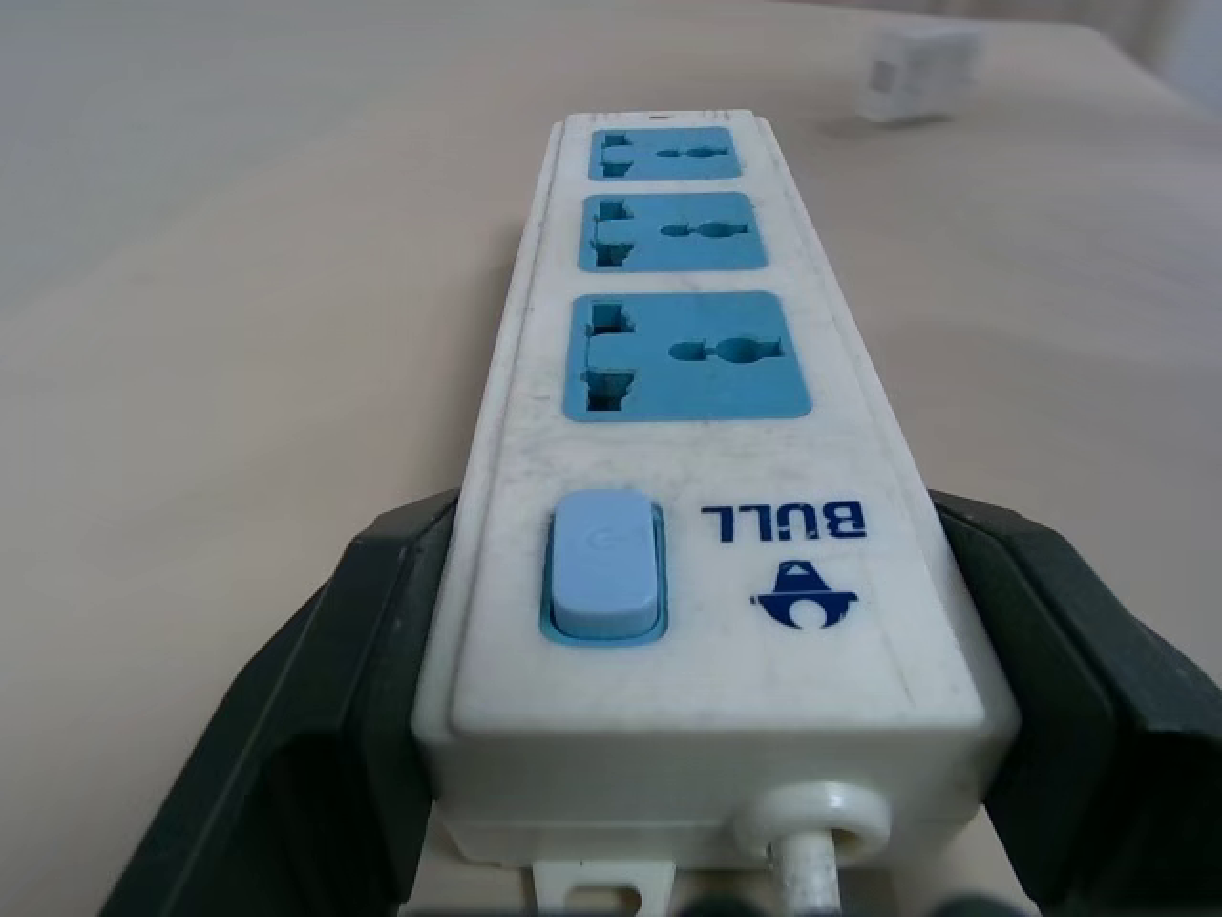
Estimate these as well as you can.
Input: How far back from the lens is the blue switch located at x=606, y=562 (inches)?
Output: 3.0 in.
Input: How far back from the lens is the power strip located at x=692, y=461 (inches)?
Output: 3.6 in.
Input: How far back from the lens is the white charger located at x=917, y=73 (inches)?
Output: 11.7 in.
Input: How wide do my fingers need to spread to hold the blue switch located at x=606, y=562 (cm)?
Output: 1.2 cm.
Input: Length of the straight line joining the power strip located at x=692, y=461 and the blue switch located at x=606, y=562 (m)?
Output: 0.021 m.
